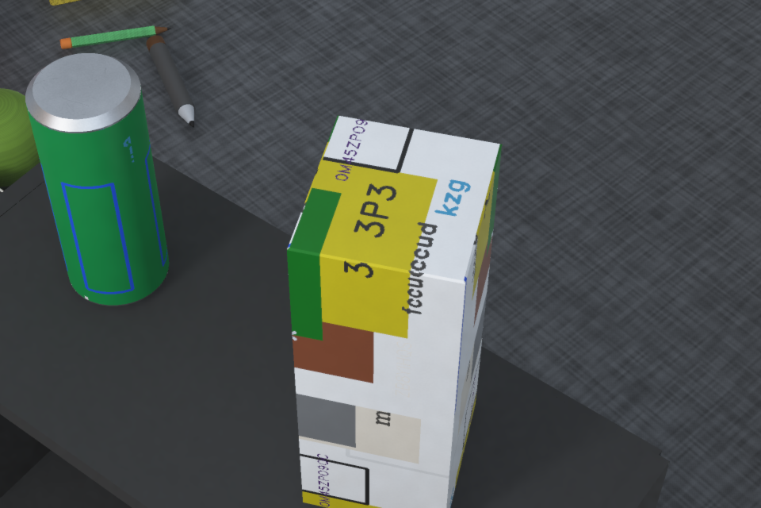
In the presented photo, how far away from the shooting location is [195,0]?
4.146 feet

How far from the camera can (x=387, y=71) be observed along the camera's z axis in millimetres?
1205

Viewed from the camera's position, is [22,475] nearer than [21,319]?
No

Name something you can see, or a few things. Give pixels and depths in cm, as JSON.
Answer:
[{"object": "box", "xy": [390, 313], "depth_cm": 54.2}]

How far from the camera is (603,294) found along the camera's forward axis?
1.05m

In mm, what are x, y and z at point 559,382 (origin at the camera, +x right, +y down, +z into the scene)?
(125, 90, 995)

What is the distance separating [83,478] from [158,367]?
243 mm

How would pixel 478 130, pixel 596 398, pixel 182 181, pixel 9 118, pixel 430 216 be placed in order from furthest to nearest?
pixel 478 130 → pixel 9 118 → pixel 596 398 → pixel 182 181 → pixel 430 216

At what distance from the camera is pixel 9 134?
106.5cm

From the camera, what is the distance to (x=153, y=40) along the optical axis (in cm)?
120.5

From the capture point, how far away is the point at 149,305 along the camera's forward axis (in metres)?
0.74

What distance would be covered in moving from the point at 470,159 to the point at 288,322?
208mm

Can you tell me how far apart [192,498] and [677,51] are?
715 millimetres

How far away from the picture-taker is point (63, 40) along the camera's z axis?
1214 mm

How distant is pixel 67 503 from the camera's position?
0.92m

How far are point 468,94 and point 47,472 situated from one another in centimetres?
47.7

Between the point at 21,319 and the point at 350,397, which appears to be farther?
the point at 21,319

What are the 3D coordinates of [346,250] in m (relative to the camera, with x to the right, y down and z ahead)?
(-0.013, -0.001, 0.527)
